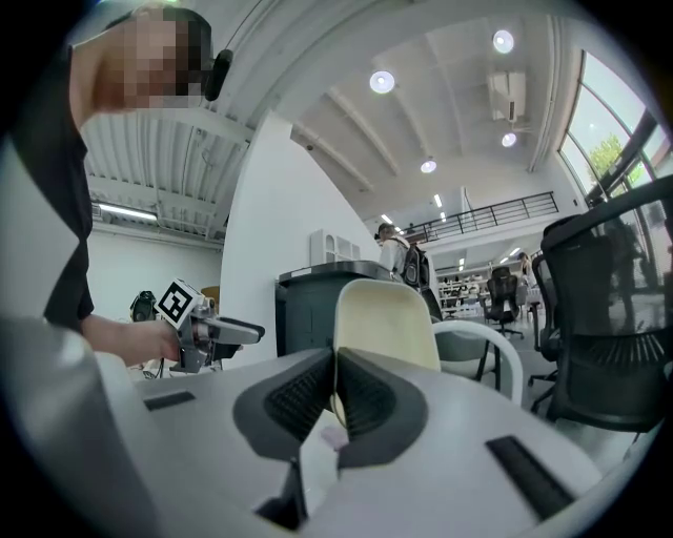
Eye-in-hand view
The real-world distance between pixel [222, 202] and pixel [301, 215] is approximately 48.8 inches.
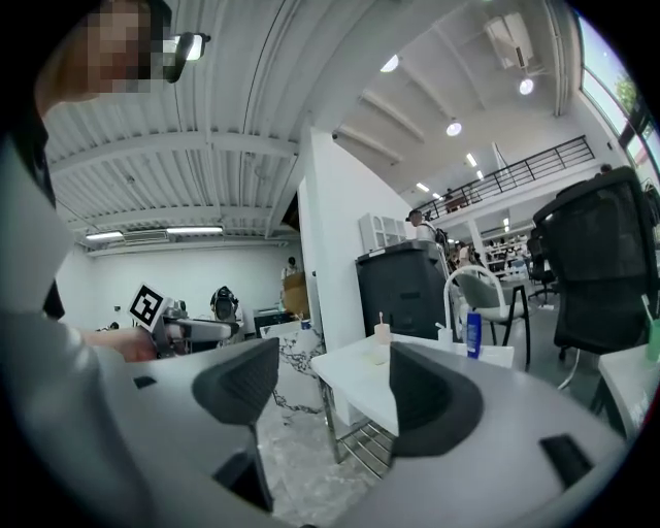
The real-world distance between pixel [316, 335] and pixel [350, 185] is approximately 99.2 inches.
